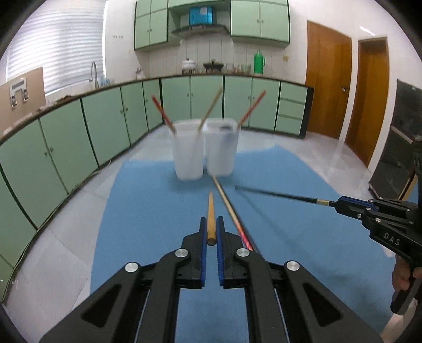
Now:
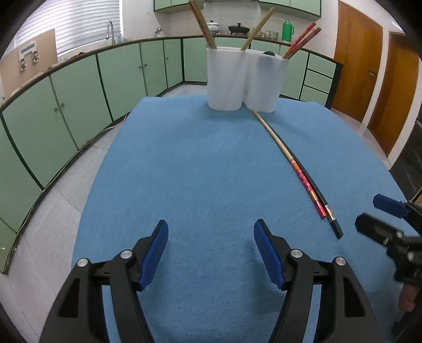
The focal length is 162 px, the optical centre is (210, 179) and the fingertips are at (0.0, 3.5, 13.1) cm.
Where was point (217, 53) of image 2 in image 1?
[178, 138]
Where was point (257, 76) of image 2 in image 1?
[214, 148]
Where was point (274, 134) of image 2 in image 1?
[228, 202]
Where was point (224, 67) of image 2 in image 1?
[185, 147]
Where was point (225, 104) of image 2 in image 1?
[189, 174]
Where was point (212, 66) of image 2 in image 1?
[175, 147]
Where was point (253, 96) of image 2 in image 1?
[212, 164]
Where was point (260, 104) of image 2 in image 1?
[219, 168]
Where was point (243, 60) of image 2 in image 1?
[200, 138]
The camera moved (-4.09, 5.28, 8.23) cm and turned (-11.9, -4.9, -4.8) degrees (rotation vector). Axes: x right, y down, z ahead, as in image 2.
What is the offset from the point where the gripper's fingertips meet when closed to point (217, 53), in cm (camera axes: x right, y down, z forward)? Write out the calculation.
Match in image 1: (178, 138)
Lens distortion: too large to triangulate
Depth by eye ≈ 20.3 cm
Right of the camera ≈ 1.0 cm
Down from the camera ≈ -20.2 cm
Offset = (right, down, depth) - fingertips = (1.0, -20.2, 20.3) - (0.0, 3.5, 13.1) = (1.0, -23.7, 7.2) cm
Between the fingers? no
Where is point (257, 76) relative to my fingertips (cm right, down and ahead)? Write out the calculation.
Match in image 1: (214, 148)
Lens distortion: too large to triangulate
Depth by eye ≈ 24.0 cm
Right of the camera ≈ 8.5 cm
Down from the camera ≈ -18.5 cm
Offset = (right, down, depth) - fingertips = (8.5, -18.5, 24.0) - (0.0, 3.5, 13.1) = (8.5, -22.0, 10.9) cm
Between the fingers? no
